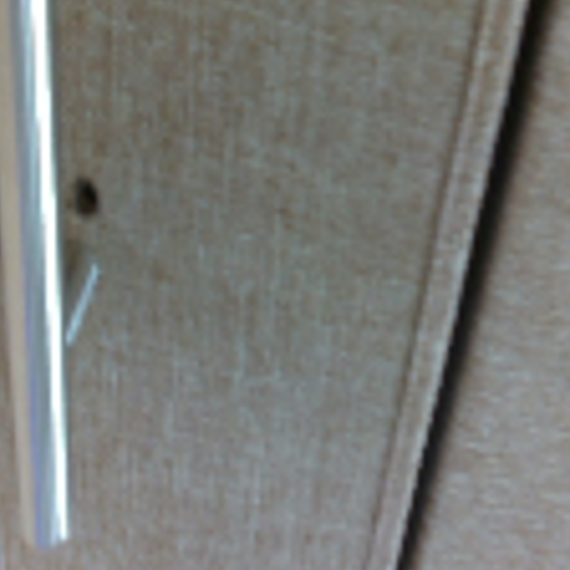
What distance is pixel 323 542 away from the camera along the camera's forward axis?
21.3 centimetres

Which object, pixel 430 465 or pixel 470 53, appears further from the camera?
pixel 430 465

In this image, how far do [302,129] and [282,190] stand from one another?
0.014 meters

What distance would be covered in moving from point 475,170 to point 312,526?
10.4 centimetres

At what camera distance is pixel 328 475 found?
0.202m

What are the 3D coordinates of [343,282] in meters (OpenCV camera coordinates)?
(0.016, -0.001, 0.175)

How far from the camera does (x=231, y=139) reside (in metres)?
0.160

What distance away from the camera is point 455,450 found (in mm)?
203

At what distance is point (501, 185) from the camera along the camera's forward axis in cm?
16.9

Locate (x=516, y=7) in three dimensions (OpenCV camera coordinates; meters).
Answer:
(0.054, -0.048, 0.145)

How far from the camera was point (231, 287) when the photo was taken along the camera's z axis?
177mm

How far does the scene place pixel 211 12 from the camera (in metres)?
0.148

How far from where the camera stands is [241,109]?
0.157 m

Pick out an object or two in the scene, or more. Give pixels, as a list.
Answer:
- silver handle (33,257)

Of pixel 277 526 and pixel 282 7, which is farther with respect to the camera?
pixel 277 526
